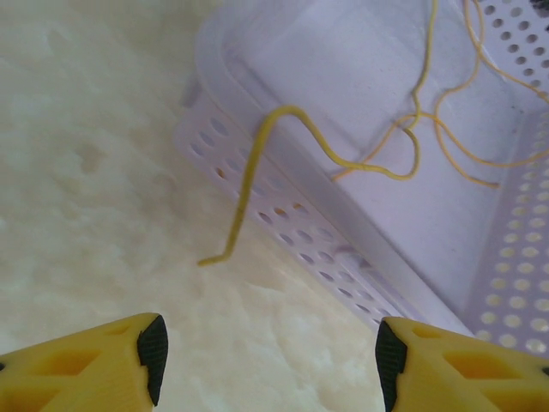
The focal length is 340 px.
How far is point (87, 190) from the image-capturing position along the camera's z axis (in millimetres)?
147

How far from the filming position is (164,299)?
0.155 m

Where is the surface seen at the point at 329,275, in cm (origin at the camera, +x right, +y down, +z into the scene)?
(3.0, 3.2, 16.4)

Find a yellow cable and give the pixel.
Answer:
(250,180)

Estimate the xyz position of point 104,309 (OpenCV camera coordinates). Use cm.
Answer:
(-7.0, 4.3, 14.3)

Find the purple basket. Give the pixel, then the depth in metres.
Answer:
[343,77], 0.231 metres

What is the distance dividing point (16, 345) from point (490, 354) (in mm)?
155

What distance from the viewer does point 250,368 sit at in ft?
0.556

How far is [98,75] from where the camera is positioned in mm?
157

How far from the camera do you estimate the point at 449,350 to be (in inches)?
2.80

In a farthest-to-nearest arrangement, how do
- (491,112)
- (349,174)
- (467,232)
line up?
1. (491,112)
2. (467,232)
3. (349,174)

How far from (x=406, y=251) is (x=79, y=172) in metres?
0.203

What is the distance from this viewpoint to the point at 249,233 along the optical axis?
0.592 ft

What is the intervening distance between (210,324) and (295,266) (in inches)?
2.22

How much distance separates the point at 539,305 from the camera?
0.707ft

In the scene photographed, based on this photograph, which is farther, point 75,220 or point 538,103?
point 538,103

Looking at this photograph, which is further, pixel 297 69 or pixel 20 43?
pixel 297 69

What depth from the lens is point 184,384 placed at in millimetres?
153

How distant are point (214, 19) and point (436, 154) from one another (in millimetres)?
226
